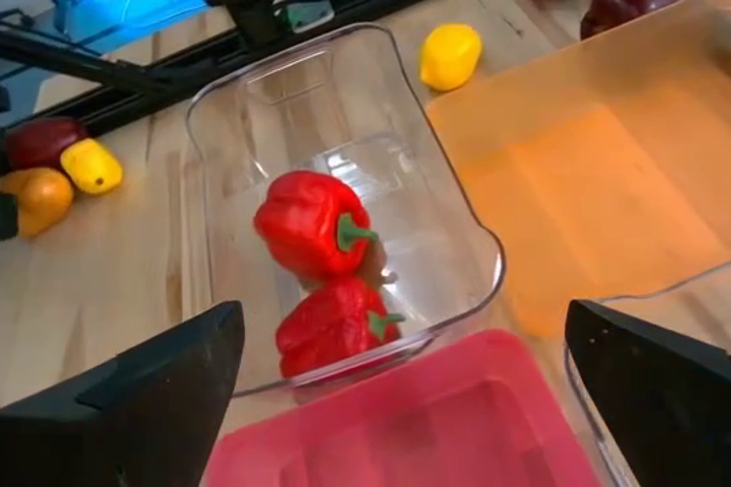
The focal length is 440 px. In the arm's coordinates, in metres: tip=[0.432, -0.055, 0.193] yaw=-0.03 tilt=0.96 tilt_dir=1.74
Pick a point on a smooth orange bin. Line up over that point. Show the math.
Smooth orange bin: pixel (622, 146)
Where the gripper would land: (476, 443)
Gap right in the image: about 0.140 m
Gap up in the image: about 0.209 m
Image right, in the arm's axes = (cos(yaw), sin(yaw)) = (cos(-0.03), sin(-0.03)) = (1.000, -0.030)
Image up, in the arm's axes = (-sin(yaw), cos(yaw)) = (0.030, 1.000)
Move = gap right * image right + gap up * image up = 0.140 * (1.000, -0.030) + 0.209 * (0.030, 1.000) = (0.146, 0.205) m
New position = tip + move = (0.432, -0.055) + (0.146, 0.205) = (0.578, 0.150) m
Distance to move = sqrt(0.146^2 + 0.205^2) = 0.252 m
Already lined up (within 0.02 m)? 0.252 >= 0.02, so no
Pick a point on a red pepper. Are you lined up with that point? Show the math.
Red pepper: pixel (312, 221)
Where the gripper would land: (476, 443)
Gap right in the image: about -0.088 m
Gap up in the image: about 0.131 m
Image right, in the arm's axes = (cos(yaw), sin(yaw)) = (cos(-0.03), sin(-0.03)) = (1.000, -0.030)
Image up, in the arm's axes = (-sin(yaw), cos(yaw)) = (0.030, 1.000)
Move = gap right * image right + gap up * image up = -0.088 * (1.000, -0.030) + 0.131 * (0.030, 1.000) = (-0.084, 0.134) m
New position = tip + move = (0.432, -0.055) + (-0.084, 0.134) = (0.348, 0.079) m
Distance to move = sqrt((-0.084)^2 + 0.134^2) = 0.158 m
Lined up (within 0.02 m)? 0.158 >= 0.02, so no
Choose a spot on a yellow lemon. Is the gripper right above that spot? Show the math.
Yellow lemon: pixel (452, 42)
Where the gripper would land: (476, 443)
Gap right in the image: about 0.023 m (measured in the arm's xy plane; from this camera angle, the point appears left of the landing spot)
Gap up in the image: about 0.327 m
Image right, in the arm's axes = (cos(yaw), sin(yaw)) = (cos(-0.03), sin(-0.03)) = (1.000, -0.030)
Image up, in the arm's axes = (-sin(yaw), cos(yaw)) = (0.030, 1.000)
Move = gap right * image right + gap up * image up = 0.023 * (1.000, -0.030) + 0.327 * (0.030, 1.000) = (0.033, 0.326) m
New position = tip + move = (0.432, -0.055) + (0.033, 0.326) = (0.465, 0.271) m
Distance to move = sqrt(0.033^2 + 0.326^2) = 0.328 m
Lined up (within 0.02 m)? 0.328 >= 0.02, so no
